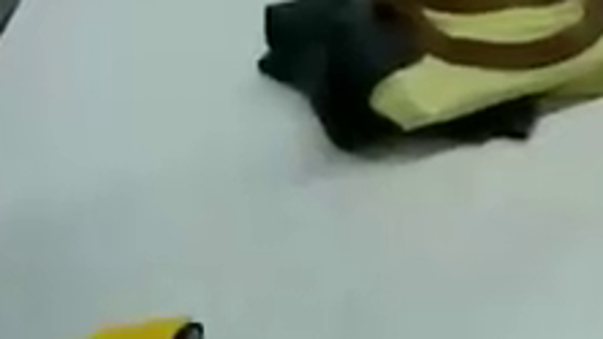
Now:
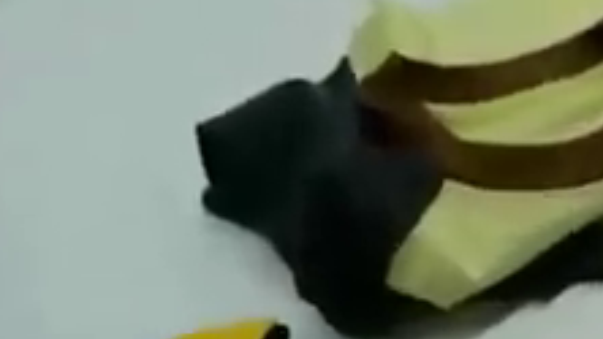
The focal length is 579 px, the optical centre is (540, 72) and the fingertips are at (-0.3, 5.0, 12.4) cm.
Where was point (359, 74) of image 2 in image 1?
out of view
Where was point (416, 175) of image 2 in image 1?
[406, 49]
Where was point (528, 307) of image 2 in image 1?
[465, 147]
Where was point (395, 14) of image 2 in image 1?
out of view
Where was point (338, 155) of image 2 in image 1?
[357, 25]
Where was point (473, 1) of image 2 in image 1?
out of view
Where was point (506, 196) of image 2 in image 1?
[464, 70]
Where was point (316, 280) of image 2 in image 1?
[325, 105]
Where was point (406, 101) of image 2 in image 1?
[410, 5]
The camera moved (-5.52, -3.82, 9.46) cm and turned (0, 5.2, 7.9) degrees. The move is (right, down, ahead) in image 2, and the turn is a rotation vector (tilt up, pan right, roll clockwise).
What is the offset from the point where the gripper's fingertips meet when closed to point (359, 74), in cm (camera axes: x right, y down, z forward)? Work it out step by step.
Same point in image 1: out of view, so can't triangulate
Depth ≈ 22.4 cm
Right of the camera ≈ -7.2 cm
Down from the camera ≈ 0.1 cm
Offset = (right, down, depth) − fingertips = (-7.2, 0.1, 22.4) − (-0.3, 5.0, 12.4) = (-6.9, -4.9, 10.0) cm
Between the fingers? no
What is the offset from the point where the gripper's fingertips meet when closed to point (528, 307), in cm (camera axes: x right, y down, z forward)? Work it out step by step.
Same point in image 1: (465, 147)
Lens distortion: too large to triangulate
Depth ≈ 19.3 cm
Right of the camera ≈ -0.4 cm
Down from the camera ≈ 8.3 cm
Offset = (right, down, depth) − fingertips = (-0.4, 8.3, 19.3) − (-0.3, 5.0, 12.4) = (-0.1, 3.3, 6.9) cm
Between the fingers? no
